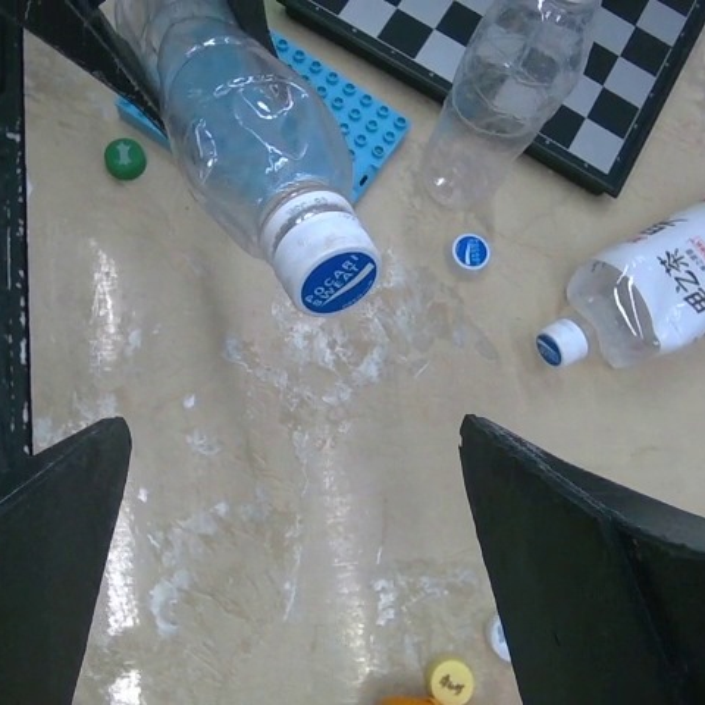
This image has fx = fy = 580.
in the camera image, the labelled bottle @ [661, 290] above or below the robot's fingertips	above
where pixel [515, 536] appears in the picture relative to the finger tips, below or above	below
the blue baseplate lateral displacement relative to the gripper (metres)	0.06 right
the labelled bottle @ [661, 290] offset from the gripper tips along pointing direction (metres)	0.20
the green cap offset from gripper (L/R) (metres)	0.13 left
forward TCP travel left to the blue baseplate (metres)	0.33
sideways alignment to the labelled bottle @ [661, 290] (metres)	0.24 right
